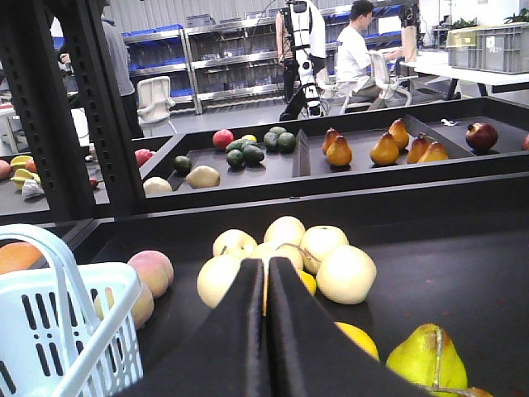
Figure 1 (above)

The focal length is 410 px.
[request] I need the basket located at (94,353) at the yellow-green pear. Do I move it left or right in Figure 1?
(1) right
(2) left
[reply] 1
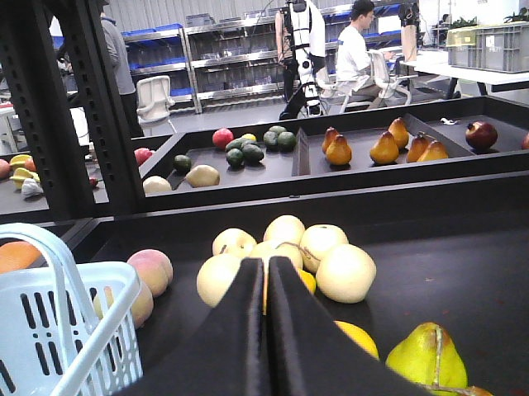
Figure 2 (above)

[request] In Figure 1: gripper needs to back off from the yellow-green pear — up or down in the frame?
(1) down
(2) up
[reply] 2
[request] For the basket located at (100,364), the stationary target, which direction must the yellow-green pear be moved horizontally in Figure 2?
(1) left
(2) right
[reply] 1
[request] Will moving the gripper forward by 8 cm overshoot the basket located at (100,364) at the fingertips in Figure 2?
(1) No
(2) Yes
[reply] 1
